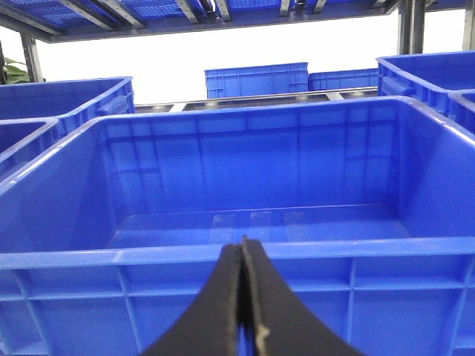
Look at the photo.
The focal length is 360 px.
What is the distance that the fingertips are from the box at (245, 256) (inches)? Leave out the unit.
0.7
